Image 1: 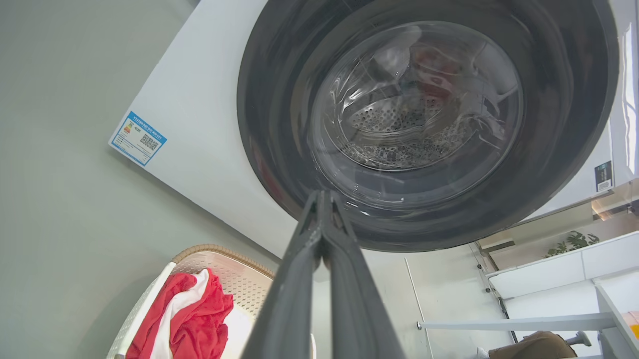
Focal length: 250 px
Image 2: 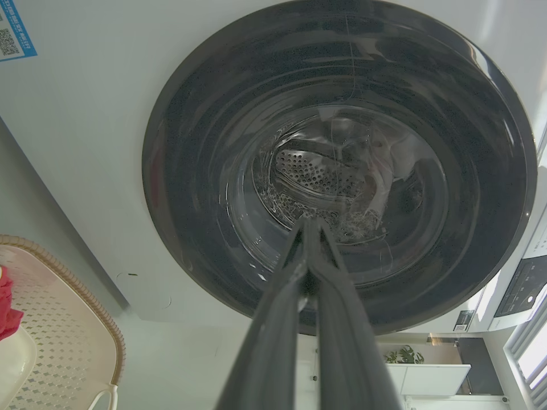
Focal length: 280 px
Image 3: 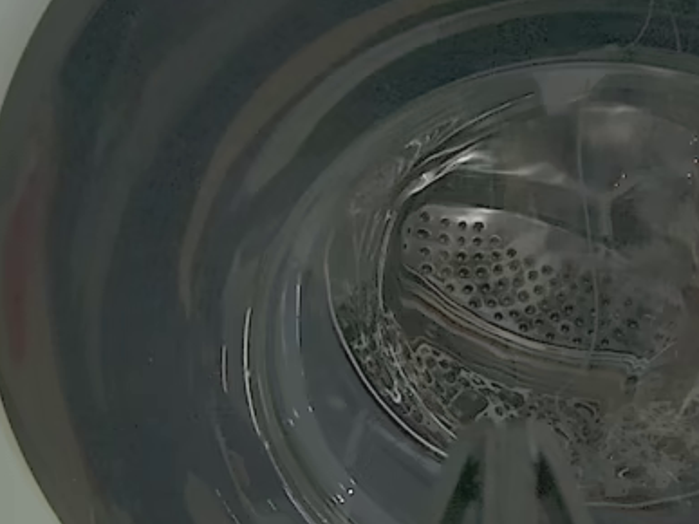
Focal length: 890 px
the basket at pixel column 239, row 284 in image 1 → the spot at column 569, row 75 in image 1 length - 560 mm
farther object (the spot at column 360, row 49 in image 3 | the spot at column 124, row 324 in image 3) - The spot at column 124, row 324 in image 3
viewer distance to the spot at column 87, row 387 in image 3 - 374 mm
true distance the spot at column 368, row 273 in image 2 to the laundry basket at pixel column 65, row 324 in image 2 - 445 mm
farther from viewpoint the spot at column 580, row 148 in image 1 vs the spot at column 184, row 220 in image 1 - The spot at column 184, row 220 in image 1
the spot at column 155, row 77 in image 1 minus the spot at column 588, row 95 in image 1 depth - 74 mm
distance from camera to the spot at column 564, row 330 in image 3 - 388 mm
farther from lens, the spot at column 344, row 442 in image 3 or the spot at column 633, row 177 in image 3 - The spot at column 344, row 442 in image 3
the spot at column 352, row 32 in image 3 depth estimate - 289 mm
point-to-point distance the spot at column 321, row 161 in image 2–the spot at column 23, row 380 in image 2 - 513 mm
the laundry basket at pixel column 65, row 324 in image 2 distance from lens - 425 mm
